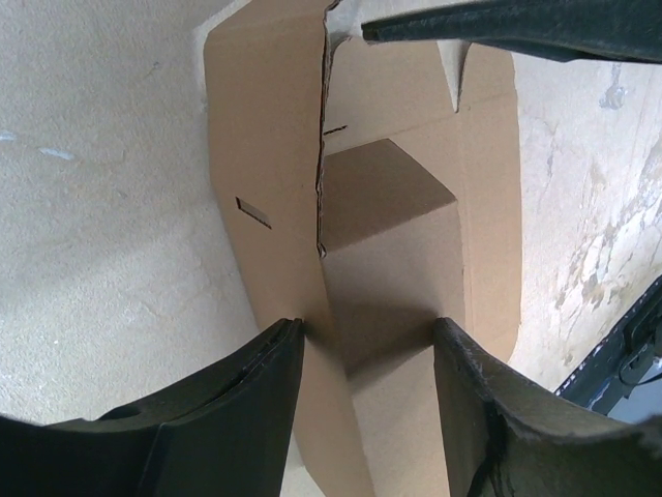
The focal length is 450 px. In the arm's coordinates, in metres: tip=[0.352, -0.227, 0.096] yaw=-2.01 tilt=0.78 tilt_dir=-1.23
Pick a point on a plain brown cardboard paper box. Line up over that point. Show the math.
Plain brown cardboard paper box: at (366, 413)
Where the gripper would land: (367, 327)
Error right in the picture ≈ -0.008 m
Error up in the picture ≈ -0.024 m
Picture right, in the arm's axes = (cos(yaw), sin(yaw)) = (cos(-2.01), sin(-2.01)) = (-0.425, -0.905)
Picture up, in the arm's axes = (-sin(yaw), cos(yaw)) = (0.905, -0.425)
Move = error right · picture right + error up · picture up = -0.008 · (-0.425, -0.905) + (-0.024) · (0.905, -0.425) = (-0.018, 0.017) m
Target = tip + move = (0.352, -0.227) + (-0.018, 0.017) = (0.334, -0.210) m
Length of the move = √((-0.018)² + 0.017²) = 0.025 m
Lined up already (within 0.02 m)? 0.025 ≥ 0.02, so no
